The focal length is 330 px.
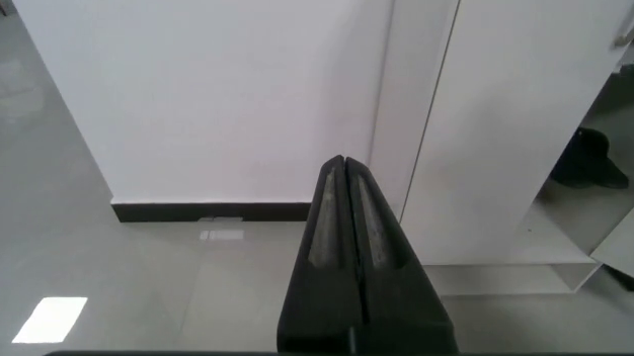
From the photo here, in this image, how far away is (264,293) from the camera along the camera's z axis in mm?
609

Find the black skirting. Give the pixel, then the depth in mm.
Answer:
(208, 210), 723 mm

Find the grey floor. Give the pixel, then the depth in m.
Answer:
(147, 269), 0.645 m

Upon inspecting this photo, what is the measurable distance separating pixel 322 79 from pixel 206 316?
46.0cm

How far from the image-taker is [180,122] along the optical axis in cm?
60.0

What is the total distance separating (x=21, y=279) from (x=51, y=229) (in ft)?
0.413

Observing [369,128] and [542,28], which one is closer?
[542,28]

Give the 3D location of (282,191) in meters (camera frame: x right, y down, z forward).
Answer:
(-0.075, 0.030, 0.706)

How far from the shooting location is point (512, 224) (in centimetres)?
49.8

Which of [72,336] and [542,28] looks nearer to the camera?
[542,28]

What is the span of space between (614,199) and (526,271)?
0.668ft

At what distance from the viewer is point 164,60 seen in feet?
1.748

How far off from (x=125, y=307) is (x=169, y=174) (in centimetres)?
26.1

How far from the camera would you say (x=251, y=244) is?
27.13 inches

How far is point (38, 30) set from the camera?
0.501m

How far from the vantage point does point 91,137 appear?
613 millimetres

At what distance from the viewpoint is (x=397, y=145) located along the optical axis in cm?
48.3

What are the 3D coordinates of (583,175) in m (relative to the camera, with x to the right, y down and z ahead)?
(0.388, -0.004, 0.474)

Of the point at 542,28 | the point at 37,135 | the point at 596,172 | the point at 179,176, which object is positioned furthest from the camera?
the point at 37,135
